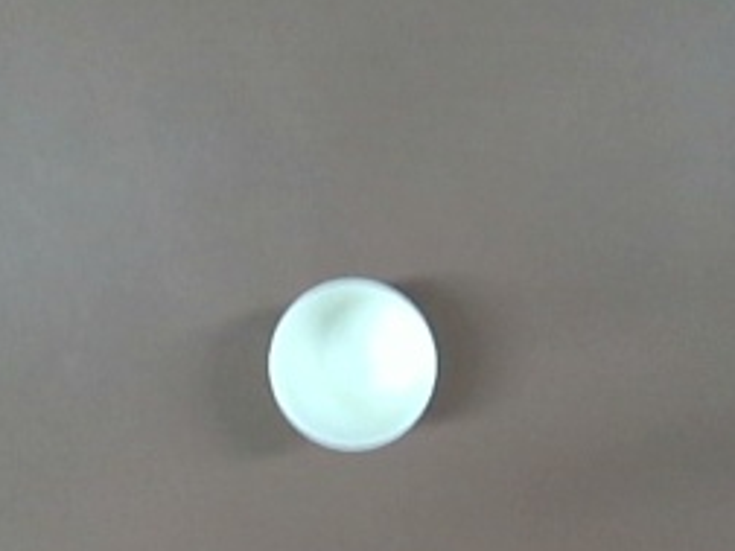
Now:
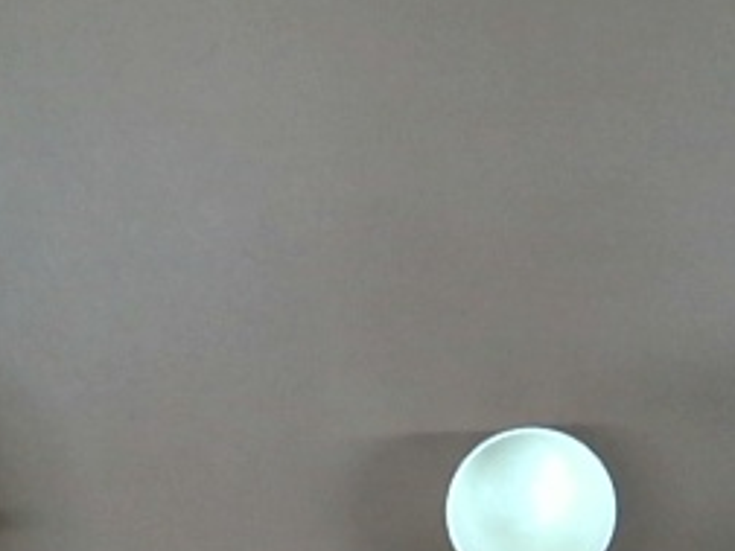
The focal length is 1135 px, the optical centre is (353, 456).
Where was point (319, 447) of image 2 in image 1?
[163, 339]
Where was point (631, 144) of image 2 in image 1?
out of view
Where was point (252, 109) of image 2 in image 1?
[39, 11]
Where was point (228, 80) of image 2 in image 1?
out of view
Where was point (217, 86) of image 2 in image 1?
out of view
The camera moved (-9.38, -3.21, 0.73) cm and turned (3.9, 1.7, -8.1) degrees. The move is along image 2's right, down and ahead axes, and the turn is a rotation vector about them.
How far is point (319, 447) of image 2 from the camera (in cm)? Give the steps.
Same point in image 1: (163, 339)
Lens distortion: small
Without the rotation = (163, 339) rotated by (-3.9, -1.7, 8.1) degrees = (142, 388)
Disparity in x = 142 - 319 = -177 px
Pixels from centre = 142 - 353 = -211 px
Depth = (focal length × move right - pixels from centre × move ahead) / disparity = (1135 × (-9.38) - (-211) × 0.73) / (-177) = (-10646.3 - (-154.03)) / (-177) = -10492.27 / (-177) = 59.3 cm
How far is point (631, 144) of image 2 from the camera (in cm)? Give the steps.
Same point in image 1: out of view, so can't triangulate
Estimated depth ≈ 57.5 cm
